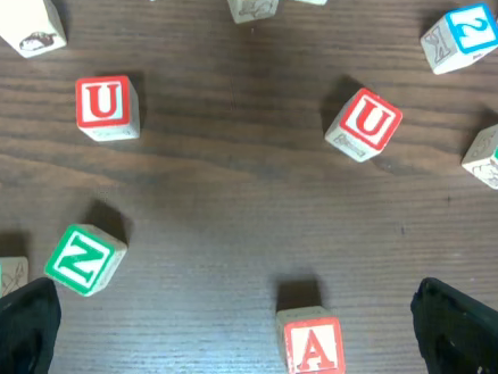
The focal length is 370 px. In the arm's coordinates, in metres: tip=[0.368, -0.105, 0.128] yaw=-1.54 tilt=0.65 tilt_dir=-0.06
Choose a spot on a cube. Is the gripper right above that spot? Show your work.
Cube: pixel (469, 33)
Spot straight below the gripper: (216, 267)
Gap right in the image ≈ 0.154 m
Gap up in the image ≈ 0.143 m
Image right, in the arm's axes = (cos(yaw), sin(yaw)) = (cos(-1.54), sin(-1.54)) = (0.031, -1.000)
Image up, in the arm's axes = (-sin(yaw), cos(yaw)) = (1.000, 0.031)
Move = gap right × image right + gap up × image up = 0.154 × (0.031, -1.000) + 0.143 × (1.000, 0.031) = (0.148, -0.150) m
Target = tip + move = (0.368, -0.105) + (0.148, -0.150) = (0.516, -0.255) m
Length of the move = √(0.148² + (-0.150)²) = 0.211 m
Lined up (within 0.02 m)? 0.211 ≥ 0.02, so no
